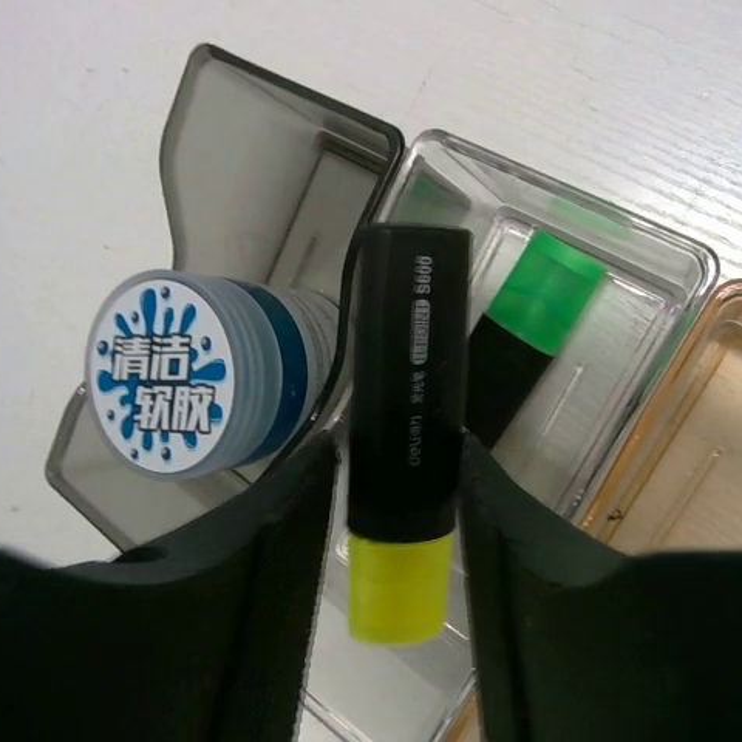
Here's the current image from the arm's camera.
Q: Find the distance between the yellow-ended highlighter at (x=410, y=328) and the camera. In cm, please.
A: Close to 13.7 centimetres.
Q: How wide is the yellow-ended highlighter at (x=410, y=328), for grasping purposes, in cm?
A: 2.6 centimetres
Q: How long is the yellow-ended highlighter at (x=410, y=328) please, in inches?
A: I make the yellow-ended highlighter at (x=410, y=328) about 4.0 inches.
